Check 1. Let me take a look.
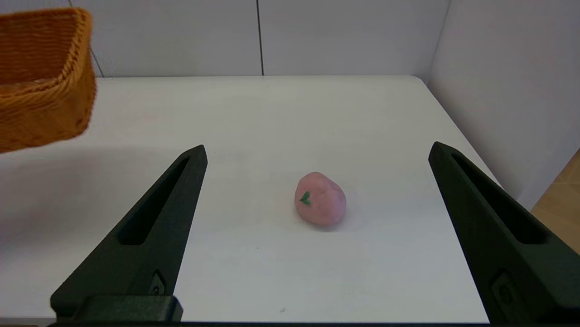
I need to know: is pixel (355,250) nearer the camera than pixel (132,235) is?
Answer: No.
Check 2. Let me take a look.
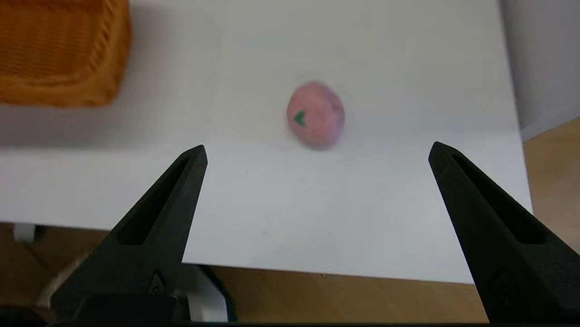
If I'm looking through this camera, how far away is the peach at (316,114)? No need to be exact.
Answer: 13 in.
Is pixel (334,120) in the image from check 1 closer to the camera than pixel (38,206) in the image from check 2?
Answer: No.
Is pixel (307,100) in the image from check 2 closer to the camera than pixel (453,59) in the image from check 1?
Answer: Yes.
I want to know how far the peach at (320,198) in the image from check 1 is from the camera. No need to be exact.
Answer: 13 in.
